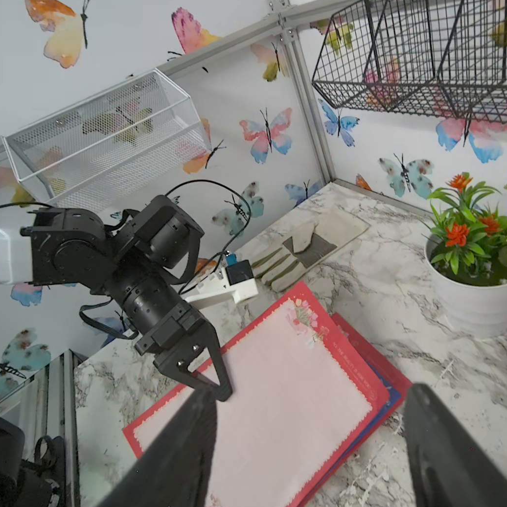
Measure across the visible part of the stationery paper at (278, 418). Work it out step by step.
Real size ≈ 13.4 cm
Edge pixels: (231, 378), (333, 465)
Size in pixels = √((333 − 231)² + (465 − 378)²) = 134 px
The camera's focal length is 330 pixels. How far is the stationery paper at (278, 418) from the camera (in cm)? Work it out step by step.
Depth = focal length × real size ÷ size in pixels = 330 × 13.4 ÷ 134 = 33.0 cm
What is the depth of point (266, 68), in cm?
76.8
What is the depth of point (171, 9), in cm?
63.4
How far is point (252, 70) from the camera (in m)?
0.75
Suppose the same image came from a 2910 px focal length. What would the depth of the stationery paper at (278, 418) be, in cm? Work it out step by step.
Depth = focal length × real size ÷ size in pixels = 2910 × 13.4 ÷ 134 = 291.0 cm
